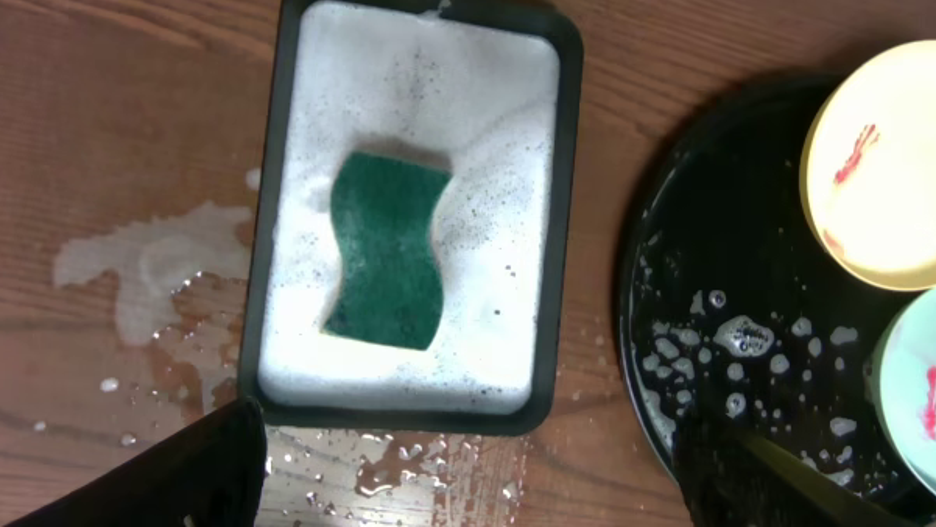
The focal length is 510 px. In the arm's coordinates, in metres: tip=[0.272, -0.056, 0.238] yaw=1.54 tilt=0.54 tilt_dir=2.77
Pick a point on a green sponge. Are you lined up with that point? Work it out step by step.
Green sponge: at (385, 253)
Spot straight below the gripper: (398, 321)
Error right in the image ≈ -0.008 m
Error up in the image ≈ 0.041 m
Image right, in the arm's axes = (cos(yaw), sin(yaw)) = (cos(1.54), sin(1.54)) = (0.031, 1.000)
Image up, in the arm's axes = (-sin(yaw), cos(yaw)) = (-1.000, 0.031)
Move = error right * image right + error up * image up = -0.008 * (0.031, 1.000) + 0.041 * (-1.000, 0.031) = (-0.041, -0.007) m
New position = tip + move = (0.272, -0.056) + (-0.041, -0.007) = (0.231, -0.063) m
Length of the move = sqrt((-0.041)^2 + (-0.007)^2) = 0.042 m
Lined up (within 0.02 m)? 0.042 >= 0.02, so no
